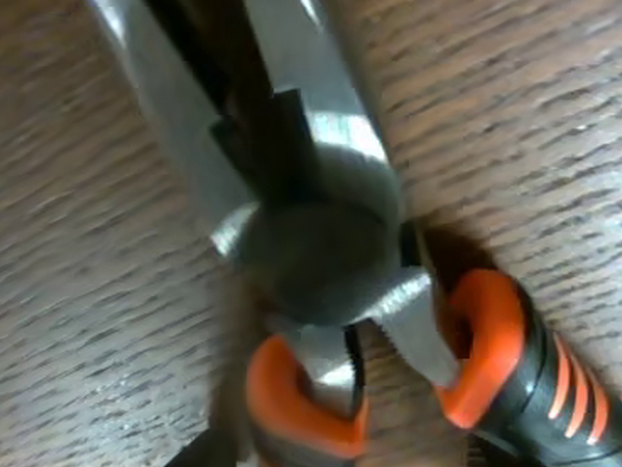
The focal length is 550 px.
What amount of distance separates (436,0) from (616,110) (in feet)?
0.08

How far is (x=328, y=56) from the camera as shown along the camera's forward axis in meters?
0.05

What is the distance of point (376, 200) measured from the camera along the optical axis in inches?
2.26

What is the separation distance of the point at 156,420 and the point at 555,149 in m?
0.08

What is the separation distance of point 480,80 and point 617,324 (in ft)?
0.14

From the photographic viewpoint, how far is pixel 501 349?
0.06 metres

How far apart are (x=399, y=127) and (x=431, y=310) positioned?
22mm

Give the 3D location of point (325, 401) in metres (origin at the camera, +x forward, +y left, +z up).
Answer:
(0.071, -0.002, -0.022)

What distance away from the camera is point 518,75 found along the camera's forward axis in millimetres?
60

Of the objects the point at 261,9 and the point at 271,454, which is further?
the point at 271,454

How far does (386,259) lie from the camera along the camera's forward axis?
0.06 m

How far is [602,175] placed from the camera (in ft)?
0.21

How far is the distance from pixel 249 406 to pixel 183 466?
0.044ft

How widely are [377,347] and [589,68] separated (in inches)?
1.85

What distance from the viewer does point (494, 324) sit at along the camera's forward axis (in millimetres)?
63

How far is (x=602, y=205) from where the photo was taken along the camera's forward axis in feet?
0.22

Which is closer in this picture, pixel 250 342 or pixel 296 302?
pixel 296 302

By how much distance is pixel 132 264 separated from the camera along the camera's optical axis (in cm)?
7.7

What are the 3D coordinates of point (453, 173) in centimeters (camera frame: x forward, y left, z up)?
(6.7, -1.8, 0.7)

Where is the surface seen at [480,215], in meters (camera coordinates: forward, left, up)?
(0.070, -0.022, 0.002)
